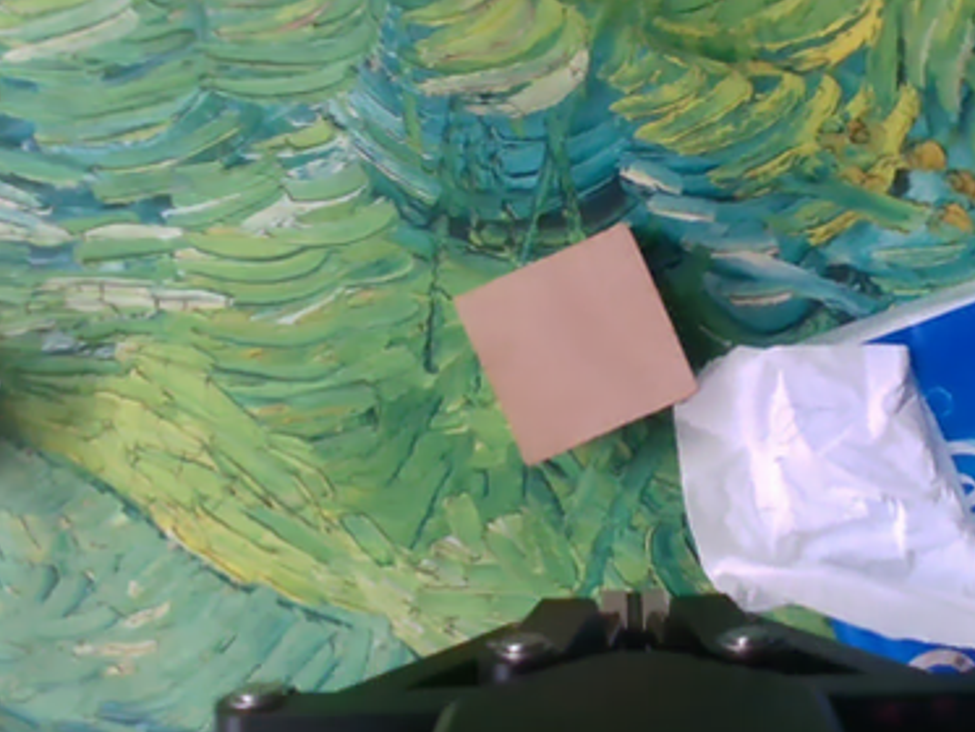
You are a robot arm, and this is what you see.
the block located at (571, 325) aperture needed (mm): 59
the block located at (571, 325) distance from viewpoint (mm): 369
